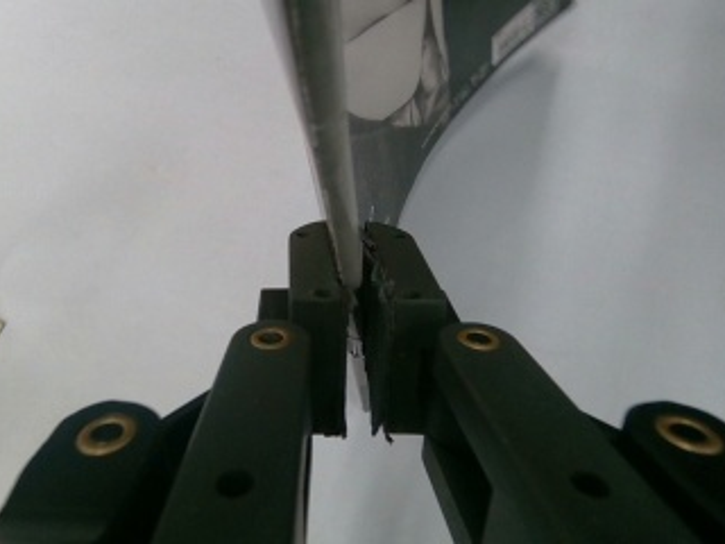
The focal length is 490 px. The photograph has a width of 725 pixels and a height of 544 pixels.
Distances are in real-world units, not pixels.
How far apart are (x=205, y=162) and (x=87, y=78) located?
3.14 inches

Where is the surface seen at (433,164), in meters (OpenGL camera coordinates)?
(0.030, 0.046, -0.216)

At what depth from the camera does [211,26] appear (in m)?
0.243

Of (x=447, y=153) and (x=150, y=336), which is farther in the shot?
(x=447, y=153)

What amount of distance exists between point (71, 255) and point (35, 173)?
4.6 centimetres

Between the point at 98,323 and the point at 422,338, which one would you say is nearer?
the point at 422,338

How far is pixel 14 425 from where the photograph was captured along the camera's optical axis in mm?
161

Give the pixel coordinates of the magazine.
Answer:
[338, 214]

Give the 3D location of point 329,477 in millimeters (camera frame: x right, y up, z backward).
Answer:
(-11, -68, -162)

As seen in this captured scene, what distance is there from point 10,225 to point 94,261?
42mm

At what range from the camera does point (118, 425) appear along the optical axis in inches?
2.40

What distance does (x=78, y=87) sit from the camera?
0.222 meters

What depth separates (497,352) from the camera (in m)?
0.077

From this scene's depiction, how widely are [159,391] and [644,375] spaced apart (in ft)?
0.570

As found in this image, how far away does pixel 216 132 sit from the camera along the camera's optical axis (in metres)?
0.216

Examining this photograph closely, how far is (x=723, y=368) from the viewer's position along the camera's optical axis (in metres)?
0.189

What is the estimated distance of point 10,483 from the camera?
153 mm
